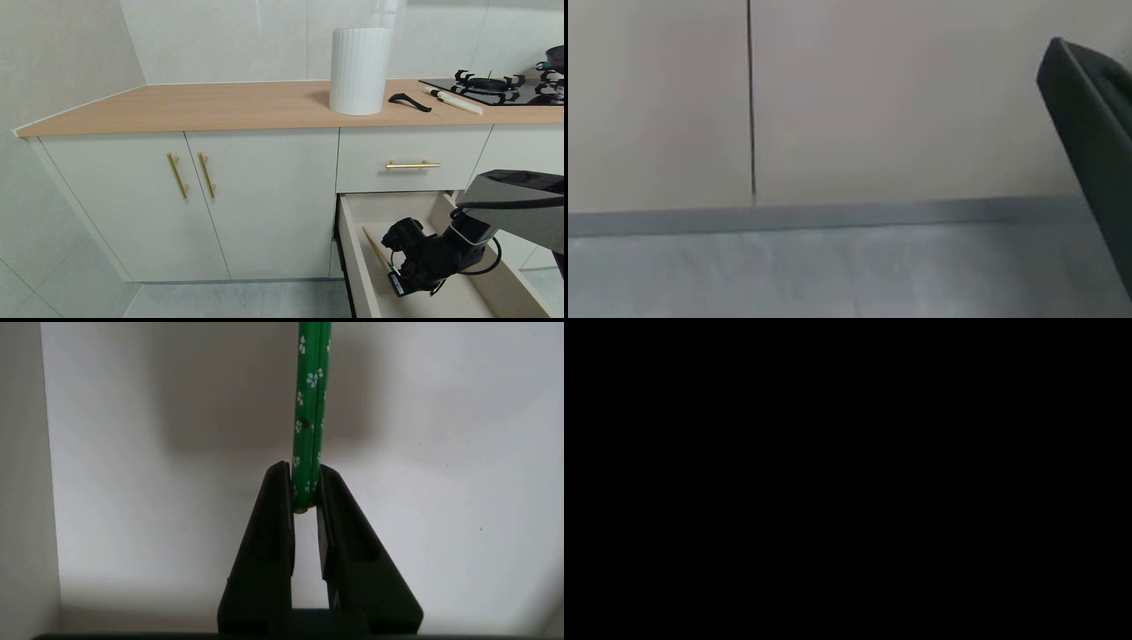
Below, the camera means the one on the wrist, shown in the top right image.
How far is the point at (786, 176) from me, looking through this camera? 80 centimetres
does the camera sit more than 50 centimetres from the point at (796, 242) yes
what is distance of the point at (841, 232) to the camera 93 centimetres
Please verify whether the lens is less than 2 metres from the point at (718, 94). yes
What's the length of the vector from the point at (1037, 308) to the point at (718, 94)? 48 centimetres
